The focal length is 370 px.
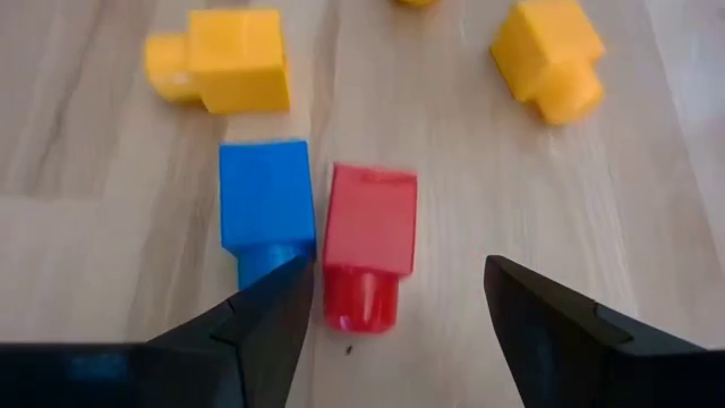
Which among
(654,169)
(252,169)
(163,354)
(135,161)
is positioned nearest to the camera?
(163,354)

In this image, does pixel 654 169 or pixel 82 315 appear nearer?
pixel 82 315

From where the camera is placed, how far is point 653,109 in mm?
200

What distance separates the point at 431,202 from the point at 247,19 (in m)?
0.110

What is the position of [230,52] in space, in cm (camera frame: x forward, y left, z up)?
(14.5, 5.3, 6.0)

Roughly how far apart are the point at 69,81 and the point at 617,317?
220mm

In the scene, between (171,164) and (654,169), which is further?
(654,169)

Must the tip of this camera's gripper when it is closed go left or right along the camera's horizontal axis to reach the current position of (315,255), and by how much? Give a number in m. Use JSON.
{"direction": "left", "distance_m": 0.028}

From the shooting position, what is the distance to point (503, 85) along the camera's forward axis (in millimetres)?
193

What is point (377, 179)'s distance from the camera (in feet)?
0.393

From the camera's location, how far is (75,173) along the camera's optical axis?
153mm

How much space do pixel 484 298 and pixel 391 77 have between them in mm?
115

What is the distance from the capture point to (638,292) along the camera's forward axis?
16.4 centimetres

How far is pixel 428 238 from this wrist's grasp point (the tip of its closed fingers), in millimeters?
55

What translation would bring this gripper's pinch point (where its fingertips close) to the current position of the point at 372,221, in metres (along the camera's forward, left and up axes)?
(0.006, 0.008, 0.013)

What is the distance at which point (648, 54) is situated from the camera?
212mm

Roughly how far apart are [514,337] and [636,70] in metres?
0.200

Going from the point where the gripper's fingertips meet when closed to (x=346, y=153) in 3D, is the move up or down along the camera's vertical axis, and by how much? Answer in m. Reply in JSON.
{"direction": "up", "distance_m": 0.042}

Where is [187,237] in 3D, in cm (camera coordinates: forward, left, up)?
(15.0, 7.2, -1.3)

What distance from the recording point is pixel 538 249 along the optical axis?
0.166 meters

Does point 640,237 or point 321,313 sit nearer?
point 321,313

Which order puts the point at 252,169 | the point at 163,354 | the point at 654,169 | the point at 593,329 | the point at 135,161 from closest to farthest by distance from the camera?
1. the point at 163,354
2. the point at 593,329
3. the point at 252,169
4. the point at 135,161
5. the point at 654,169

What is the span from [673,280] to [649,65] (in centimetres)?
12.4

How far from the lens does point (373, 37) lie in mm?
194

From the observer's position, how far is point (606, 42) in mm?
212

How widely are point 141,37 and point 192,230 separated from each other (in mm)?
103

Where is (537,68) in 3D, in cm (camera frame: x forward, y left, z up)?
(17.1, -8.0, 6.4)
